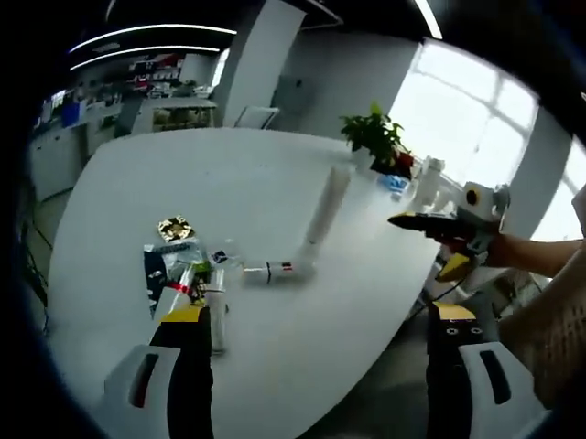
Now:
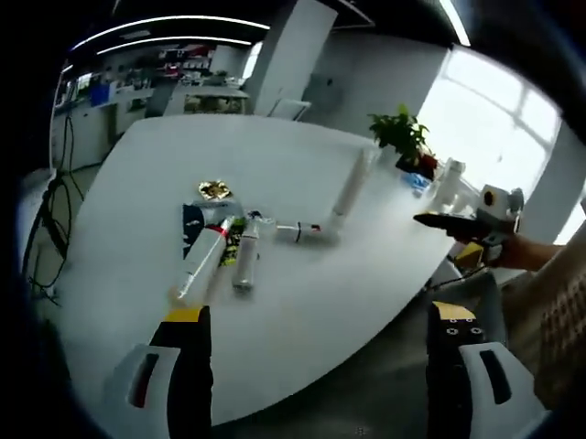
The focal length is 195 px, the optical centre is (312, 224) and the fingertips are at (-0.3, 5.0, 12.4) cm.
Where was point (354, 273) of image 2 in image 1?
[335, 308]
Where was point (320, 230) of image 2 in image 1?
[291, 268]
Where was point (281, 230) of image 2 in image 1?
[249, 272]
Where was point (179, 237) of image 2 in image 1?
[144, 291]
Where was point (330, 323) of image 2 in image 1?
[314, 371]
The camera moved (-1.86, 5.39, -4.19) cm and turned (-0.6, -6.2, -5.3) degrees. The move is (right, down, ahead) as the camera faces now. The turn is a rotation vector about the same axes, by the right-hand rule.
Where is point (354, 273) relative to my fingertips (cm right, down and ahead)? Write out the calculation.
Match in image 1: (335, 308)
Lens distortion: too large to triangulate
Estimated depth: about 33.3 cm
Right of the camera: about 7.4 cm
Down from the camera: about 8.6 cm
Offset = (right, down, depth) - fingertips = (7.4, 8.6, 33.3) - (-0.3, 5.0, 12.4) = (7.7, 3.6, 20.9) cm
Between the fingers? no
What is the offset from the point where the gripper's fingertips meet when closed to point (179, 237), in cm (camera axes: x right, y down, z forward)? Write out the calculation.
Match in image 1: (144, 291)
Lens distortion: too large to triangulate
Estimated depth: about 25.7 cm
Right of the camera: about -21.3 cm
Down from the camera: about 2.0 cm
Offset = (right, down, depth) - fingertips = (-21.3, 2.0, 25.7) - (-0.3, 5.0, 12.4) = (-21.0, -3.0, 13.3) cm
Between the fingers? no
